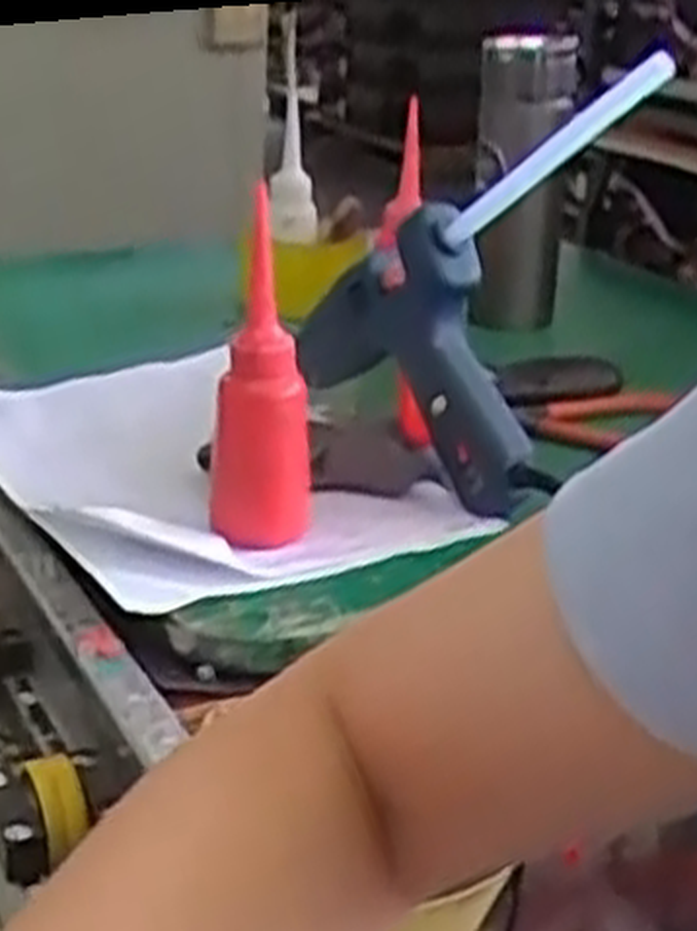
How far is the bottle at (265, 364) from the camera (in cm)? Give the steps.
Edges: (261, 181), (258, 549)
True span ≈ 17.3 cm
Span in pixels = √((261 − 258)² + (549 − 181)²) = 368 px
Focal length ≈ 1400 px
Depth = focal length × true span ÷ span in pixels = 1400 × 17.3 ÷ 368 = 65.8 cm
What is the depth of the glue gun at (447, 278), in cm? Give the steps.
Edges: (631, 70), (502, 519)
True span ≈ 23.8 cm
Span in pixels = √((631 − 502)² + (519 − 70)²) = 467 px
Depth = focal length × true span ÷ span in pixels = 1400 × 23.8 ÷ 467 = 71.3 cm
